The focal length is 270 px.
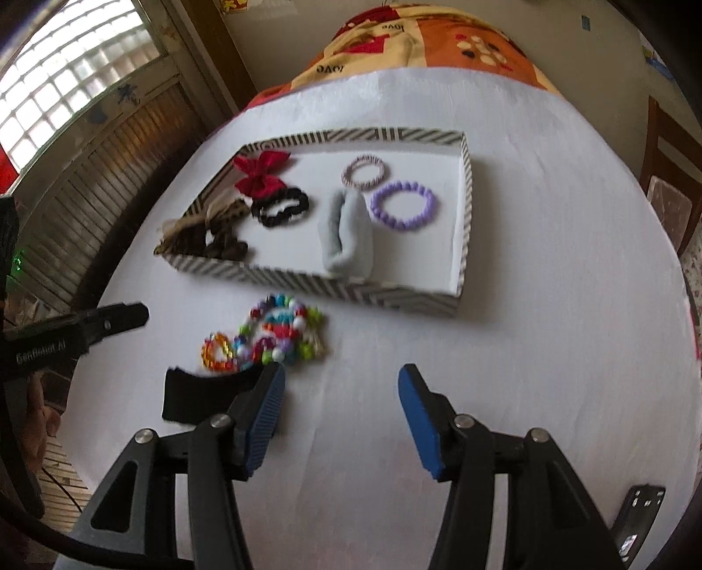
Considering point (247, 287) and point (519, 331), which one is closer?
point (519, 331)

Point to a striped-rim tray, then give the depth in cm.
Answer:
[306, 280], 20.3 cm

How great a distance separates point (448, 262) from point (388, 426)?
13.7 cm

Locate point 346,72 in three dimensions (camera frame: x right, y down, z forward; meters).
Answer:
(0.015, -0.417, 0.362)

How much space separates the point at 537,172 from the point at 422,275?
223 mm

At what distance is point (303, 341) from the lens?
0.193 metres

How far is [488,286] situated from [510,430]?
0.113 meters

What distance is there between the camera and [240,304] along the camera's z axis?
0.795 ft

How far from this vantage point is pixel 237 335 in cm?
21.5

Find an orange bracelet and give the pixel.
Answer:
(208,350)

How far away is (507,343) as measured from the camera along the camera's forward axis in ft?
0.546

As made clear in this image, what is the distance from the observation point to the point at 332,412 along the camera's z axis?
0.577 ft

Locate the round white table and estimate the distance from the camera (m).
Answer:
(548, 307), 0.168 m

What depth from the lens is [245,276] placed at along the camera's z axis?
235mm

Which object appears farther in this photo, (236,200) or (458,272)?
(236,200)

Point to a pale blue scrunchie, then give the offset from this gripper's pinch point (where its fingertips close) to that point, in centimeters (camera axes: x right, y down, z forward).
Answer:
(346, 236), offset (0.4, -8.2, 6.4)

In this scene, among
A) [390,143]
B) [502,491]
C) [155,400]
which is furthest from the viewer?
[390,143]

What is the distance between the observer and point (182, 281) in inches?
11.20

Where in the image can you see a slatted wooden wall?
(109, 175)

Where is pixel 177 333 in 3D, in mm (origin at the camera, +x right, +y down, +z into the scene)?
(-170, 36, 247)

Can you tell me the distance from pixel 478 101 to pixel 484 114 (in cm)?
2.6

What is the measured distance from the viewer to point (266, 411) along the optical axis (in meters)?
0.089

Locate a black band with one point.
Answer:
(192, 394)
